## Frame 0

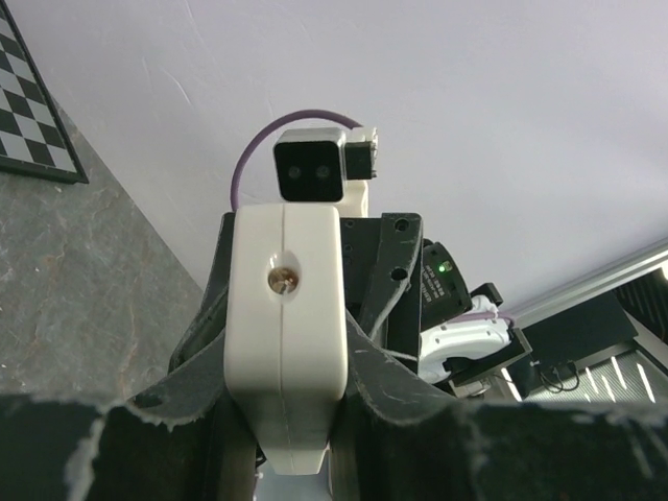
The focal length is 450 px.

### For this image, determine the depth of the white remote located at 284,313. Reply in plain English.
The range from the camera to the white remote located at 284,313 is 73 mm.

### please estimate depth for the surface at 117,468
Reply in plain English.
In camera coordinates, the surface at 117,468 has a depth of 39 mm.

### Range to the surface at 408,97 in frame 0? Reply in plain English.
The distance from the camera to the surface at 408,97 in frame 0 comes out to 726 mm.

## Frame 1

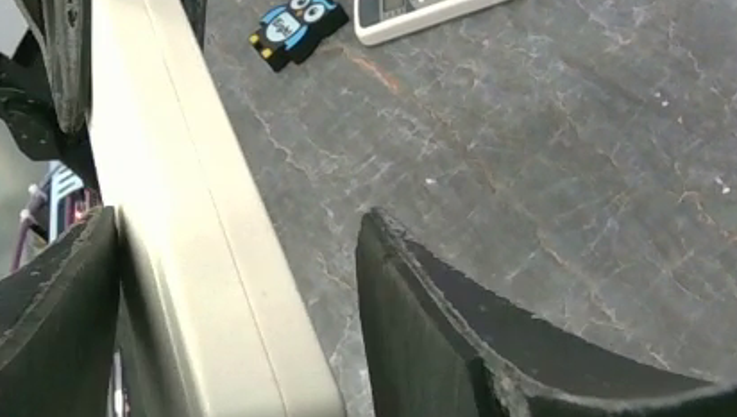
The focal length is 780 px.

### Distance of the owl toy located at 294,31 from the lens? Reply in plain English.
The depth of the owl toy located at 294,31 is 569 mm.

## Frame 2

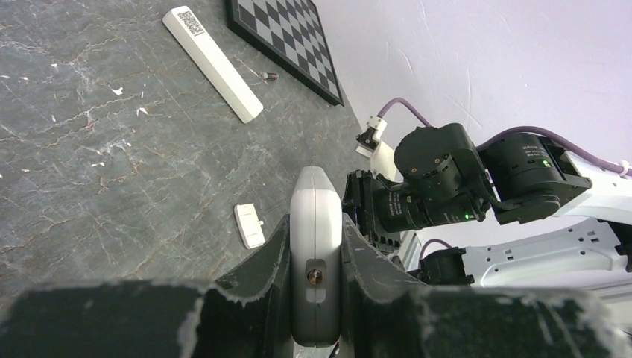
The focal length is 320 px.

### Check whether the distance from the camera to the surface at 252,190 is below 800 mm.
Yes

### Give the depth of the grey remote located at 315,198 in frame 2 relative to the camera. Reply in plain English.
Along the camera's viewing axis, the grey remote located at 315,198 in frame 2 is 104 mm out.

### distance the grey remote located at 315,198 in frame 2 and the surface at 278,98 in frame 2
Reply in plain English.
The direct distance between the grey remote located at 315,198 in frame 2 and the surface at 278,98 in frame 2 works out to 442 mm.

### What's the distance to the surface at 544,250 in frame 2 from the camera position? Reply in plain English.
By my estimate, the surface at 544,250 in frame 2 is 451 mm from the camera.

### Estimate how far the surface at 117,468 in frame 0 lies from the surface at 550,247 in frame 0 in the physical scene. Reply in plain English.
The direct distance between the surface at 550,247 in frame 0 and the surface at 117,468 in frame 0 works out to 909 mm.

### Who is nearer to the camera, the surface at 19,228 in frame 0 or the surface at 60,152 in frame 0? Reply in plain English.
Of the surface at 60,152 in frame 0 and the surface at 19,228 in frame 0, the one nearer the lens is the surface at 19,228 in frame 0.

